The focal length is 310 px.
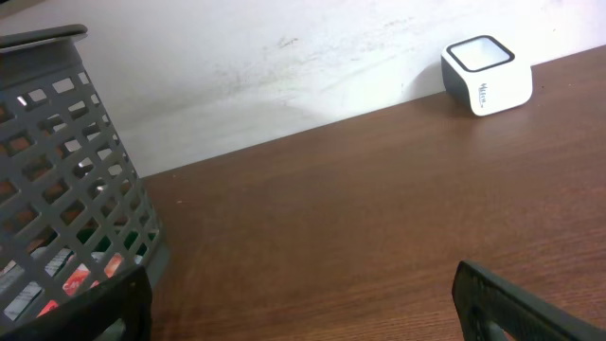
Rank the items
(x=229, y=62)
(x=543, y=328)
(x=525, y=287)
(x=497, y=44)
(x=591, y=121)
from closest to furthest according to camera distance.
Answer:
(x=543, y=328)
(x=525, y=287)
(x=591, y=121)
(x=497, y=44)
(x=229, y=62)

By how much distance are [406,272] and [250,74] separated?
1.467 ft

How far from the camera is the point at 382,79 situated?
0.58 m

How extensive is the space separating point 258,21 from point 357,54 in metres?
0.18

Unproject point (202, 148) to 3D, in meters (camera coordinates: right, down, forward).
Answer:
(-0.217, -0.049, 0.657)

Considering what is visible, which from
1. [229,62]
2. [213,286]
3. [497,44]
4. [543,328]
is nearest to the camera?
[543,328]

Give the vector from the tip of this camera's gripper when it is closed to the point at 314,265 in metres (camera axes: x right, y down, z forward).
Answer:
(0.013, 0.065, 0.228)

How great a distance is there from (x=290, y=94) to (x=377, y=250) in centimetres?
37.8

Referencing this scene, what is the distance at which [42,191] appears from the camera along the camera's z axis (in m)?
0.24

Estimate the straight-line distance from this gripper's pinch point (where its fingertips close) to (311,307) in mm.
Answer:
208

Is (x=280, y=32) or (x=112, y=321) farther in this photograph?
(x=280, y=32)

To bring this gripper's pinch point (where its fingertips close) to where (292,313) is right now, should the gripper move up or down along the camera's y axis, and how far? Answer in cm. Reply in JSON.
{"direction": "down", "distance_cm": 9.7}

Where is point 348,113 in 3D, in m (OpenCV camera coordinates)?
(0.091, -0.116, 0.615)

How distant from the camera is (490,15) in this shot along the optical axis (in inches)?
20.45

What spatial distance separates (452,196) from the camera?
1.126 feet

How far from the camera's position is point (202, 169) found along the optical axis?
2.073 feet

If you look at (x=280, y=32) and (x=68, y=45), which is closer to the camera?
(x=68, y=45)

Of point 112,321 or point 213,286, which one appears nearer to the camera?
point 112,321

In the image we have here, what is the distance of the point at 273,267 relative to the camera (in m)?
0.34

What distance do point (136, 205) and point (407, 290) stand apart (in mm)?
315

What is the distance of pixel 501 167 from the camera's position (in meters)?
0.36

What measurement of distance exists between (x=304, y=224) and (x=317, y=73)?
313 millimetres

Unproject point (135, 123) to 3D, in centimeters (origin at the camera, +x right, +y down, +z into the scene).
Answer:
(-34.5, -9.8, 62.9)

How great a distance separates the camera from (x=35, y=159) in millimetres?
240

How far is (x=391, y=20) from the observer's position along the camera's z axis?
525 mm

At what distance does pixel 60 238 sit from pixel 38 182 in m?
0.05

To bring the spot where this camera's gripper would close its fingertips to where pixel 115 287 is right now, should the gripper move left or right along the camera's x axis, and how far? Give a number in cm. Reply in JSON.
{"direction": "left", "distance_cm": 4.7}
